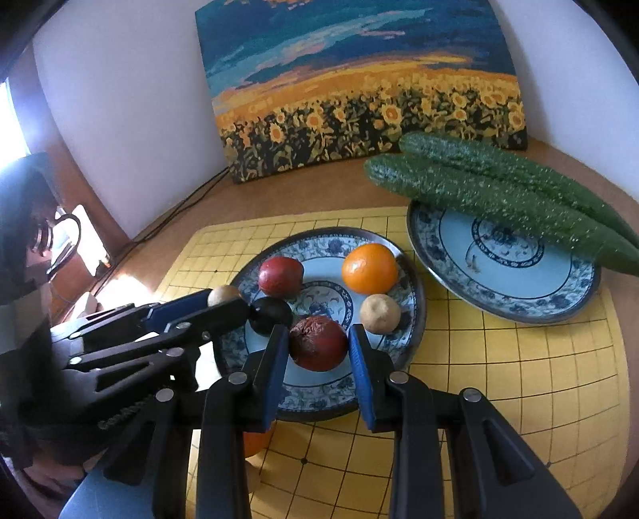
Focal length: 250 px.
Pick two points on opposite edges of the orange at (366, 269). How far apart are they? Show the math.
Actual size: about 3.5 cm
Endpoints: (342, 272), (397, 266)
Apparent size = sqrt((397 - 342)^2 + (272 - 266)^2) = 55 px
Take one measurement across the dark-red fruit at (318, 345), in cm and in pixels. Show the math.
Actual size: about 2.8 cm
Endpoints: (318, 315), (318, 371)
Apparent size = 371 - 315 = 56 px
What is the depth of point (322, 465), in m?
0.10
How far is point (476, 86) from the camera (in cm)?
22.3
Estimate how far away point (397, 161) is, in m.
0.18
